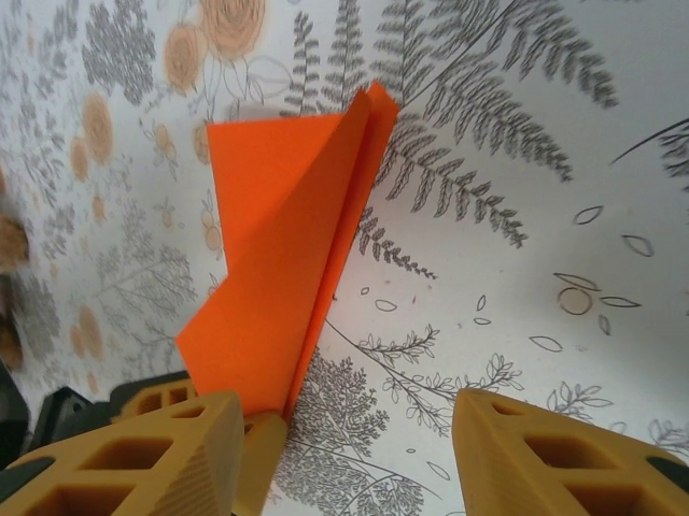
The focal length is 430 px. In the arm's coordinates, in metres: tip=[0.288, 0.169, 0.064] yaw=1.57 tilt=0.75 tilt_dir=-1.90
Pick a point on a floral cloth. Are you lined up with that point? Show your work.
Floral cloth: pixel (518, 269)
Going straight down, the gripper lands at: (455, 338)
Error right in the picture: about 0.016 m
Error up in the picture: about 0.025 m
Picture right, in the arm's axes = (cos(yaw), sin(yaw)) = (cos(1.57), sin(1.57)) = (0.001, 1.000)
Picture up, in the arm's axes = (-sin(yaw), cos(yaw)) = (-1.000, 0.001)
Move = error right * picture right + error up * picture up = 0.016 * (0.001, 1.000) + 0.025 * (-1.000, 0.001) = (-0.025, 0.016) m
Goal = tip + move = (0.288, 0.169) + (-0.025, 0.016) = (0.263, 0.185) m
Length of the move = sqrt((-0.025)^2 + 0.016^2) = 0.030 m
Lined up (within 0.02 m)? 0.030 >= 0.02, so no
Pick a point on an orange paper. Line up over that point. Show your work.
Orange paper: pixel (254, 335)
Going straight down, the gripper lands at: (455, 338)
Error right in the picture: about -0.060 m
Error up in the picture: about -0.006 m
Picture right, in the arm's axes = (cos(yaw), sin(yaw)) = (cos(1.57), sin(1.57)) = (0.001, 1.000)
Picture up, in the arm's axes = (-sin(yaw), cos(yaw)) = (-1.000, 0.001)
Move = error right * picture right + error up * picture up = -0.060 * (0.001, 1.000) + (-0.006) * (-1.000, 0.001) = (0.006, -0.060) m
Goal = tip + move = (0.288, 0.169) + (0.006, -0.060) = (0.294, 0.109) m
Length of the move = sqrt(0.006^2 + (-0.060)^2) = 0.060 m
Already lined up (within 0.02 m)? 0.060 >= 0.02, so no
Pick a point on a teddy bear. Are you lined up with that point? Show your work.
Teddy bear: pixel (13, 235)
Going straight down, the gripper lands at: (455, 338)
Error right in the picture: about -0.443 m
Error up in the picture: about -0.018 m (as if seen from straight overhead; perspective puts the point's pixel above the landing spot)
Picture right, in the arm's axes = (cos(yaw), sin(yaw)) = (cos(1.57), sin(1.57)) = (0.001, 1.000)
Picture up, in the arm's axes = (-sin(yaw), cos(yaw)) = (-1.000, 0.001)
Move = error right * picture right + error up * picture up = -0.443 * (0.001, 1.000) + (-0.018) * (-1.000, 0.001) = (0.018, -0.443) m
Goal = tip + move = (0.288, 0.169) + (0.018, -0.443) = (0.306, -0.274) m
Length of the move = sqrt(0.018^2 + (-0.443)^2) = 0.443 m
Lined up (within 0.02 m)? 0.443 >= 0.02, so no
